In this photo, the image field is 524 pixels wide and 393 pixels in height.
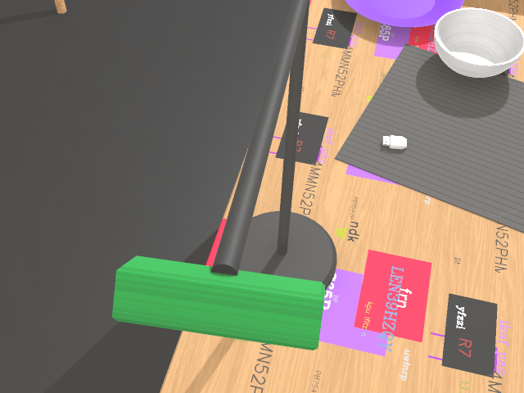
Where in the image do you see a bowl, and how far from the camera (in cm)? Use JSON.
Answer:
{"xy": [478, 42], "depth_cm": 100.9}

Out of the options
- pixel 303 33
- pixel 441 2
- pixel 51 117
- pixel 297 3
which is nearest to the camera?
pixel 297 3

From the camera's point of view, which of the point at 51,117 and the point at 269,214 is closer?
the point at 269,214

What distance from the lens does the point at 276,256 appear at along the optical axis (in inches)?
30.16

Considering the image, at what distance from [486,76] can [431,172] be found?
184mm

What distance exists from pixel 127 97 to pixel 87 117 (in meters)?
0.125

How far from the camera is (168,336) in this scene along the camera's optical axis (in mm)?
1453

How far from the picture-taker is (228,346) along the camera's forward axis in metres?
0.718

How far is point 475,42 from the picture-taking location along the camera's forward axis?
39.78 inches

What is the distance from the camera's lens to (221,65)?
1980mm

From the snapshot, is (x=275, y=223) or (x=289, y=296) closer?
(x=289, y=296)

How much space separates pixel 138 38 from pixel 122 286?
1852 millimetres

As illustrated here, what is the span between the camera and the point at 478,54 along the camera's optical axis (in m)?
0.999

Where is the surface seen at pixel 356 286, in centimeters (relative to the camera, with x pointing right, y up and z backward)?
(10.5, -10.0, -76.4)

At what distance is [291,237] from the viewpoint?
78.2 centimetres

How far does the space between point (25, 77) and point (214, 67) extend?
20.96 inches

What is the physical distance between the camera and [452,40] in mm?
1006

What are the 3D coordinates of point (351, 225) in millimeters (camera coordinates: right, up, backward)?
(106, -34, -815)
